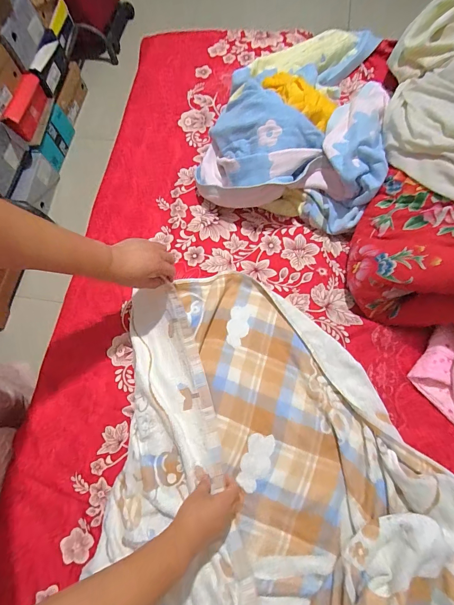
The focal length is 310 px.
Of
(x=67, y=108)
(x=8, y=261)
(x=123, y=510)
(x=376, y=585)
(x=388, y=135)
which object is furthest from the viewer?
(x=67, y=108)

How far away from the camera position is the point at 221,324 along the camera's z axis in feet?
2.050

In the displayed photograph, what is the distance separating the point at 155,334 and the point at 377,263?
1.386 feet

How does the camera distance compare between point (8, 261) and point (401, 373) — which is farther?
point (401, 373)

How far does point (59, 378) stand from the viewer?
60.5 cm

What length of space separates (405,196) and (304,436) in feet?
1.484

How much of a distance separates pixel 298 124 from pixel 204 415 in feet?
1.861

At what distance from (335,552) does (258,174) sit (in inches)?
26.20

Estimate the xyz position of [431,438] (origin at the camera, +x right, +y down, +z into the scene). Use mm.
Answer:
(349, 231, 536)

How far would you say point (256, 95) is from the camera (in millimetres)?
620

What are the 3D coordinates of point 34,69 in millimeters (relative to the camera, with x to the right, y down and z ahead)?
(-740, -894, 1207)

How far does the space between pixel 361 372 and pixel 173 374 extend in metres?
0.342

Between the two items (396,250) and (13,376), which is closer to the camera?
(396,250)

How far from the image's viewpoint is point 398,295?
1.750ft

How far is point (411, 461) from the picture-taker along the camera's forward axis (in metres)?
0.511

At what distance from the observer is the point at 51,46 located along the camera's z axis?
1257mm

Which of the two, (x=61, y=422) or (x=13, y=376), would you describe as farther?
(x=13, y=376)

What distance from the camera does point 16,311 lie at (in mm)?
1200

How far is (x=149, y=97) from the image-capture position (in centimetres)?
79.4

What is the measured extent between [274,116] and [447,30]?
0.366 metres

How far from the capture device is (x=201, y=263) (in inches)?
26.45

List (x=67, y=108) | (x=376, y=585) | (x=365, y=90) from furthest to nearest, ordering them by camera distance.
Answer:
1. (x=67, y=108)
2. (x=365, y=90)
3. (x=376, y=585)

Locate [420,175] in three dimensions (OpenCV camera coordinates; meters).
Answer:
(0.326, -0.213, 0.529)
